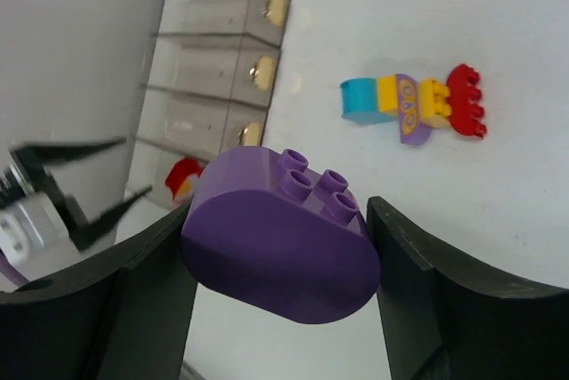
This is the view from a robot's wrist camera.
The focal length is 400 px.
Width-wise, the purple rounded lego at x=275, y=237 comes in at 5.9 cm.
Seen from the camera, the purple rounded lego at x=275, y=237 lies at a depth of 11.4 cm.
The red lego at x=467, y=114 lies at roughly 33.4 cm from the camera.
The segment joining the red lego at x=467, y=114 and the purple rounded lego at x=275, y=237 has a length of 27.0 cm.
